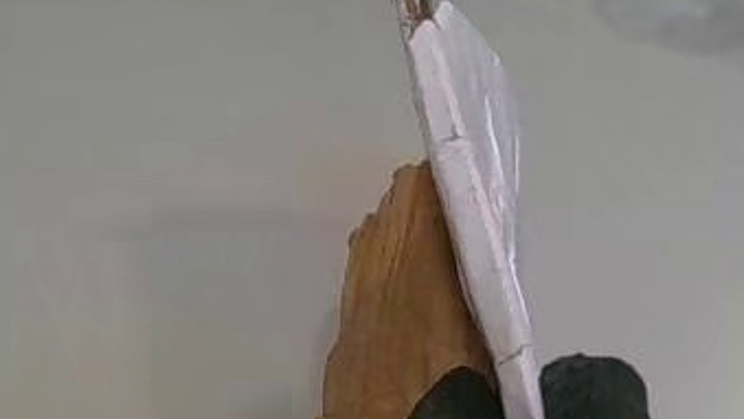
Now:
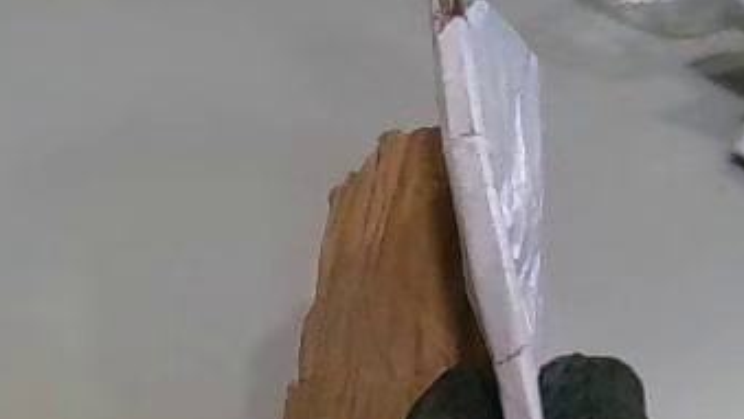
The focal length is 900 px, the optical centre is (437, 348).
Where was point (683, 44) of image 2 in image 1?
out of view
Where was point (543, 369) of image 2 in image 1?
on the gripper
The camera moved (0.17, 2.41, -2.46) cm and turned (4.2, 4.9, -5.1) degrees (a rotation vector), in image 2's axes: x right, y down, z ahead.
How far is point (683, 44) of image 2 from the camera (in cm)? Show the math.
Same point in image 1: out of view, so can't triangulate
Depth ~ 25.0 cm
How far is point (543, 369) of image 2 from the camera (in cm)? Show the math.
Same point in image 1: it moves with the camera, so can't triangulate
Depth ~ 9.8 cm
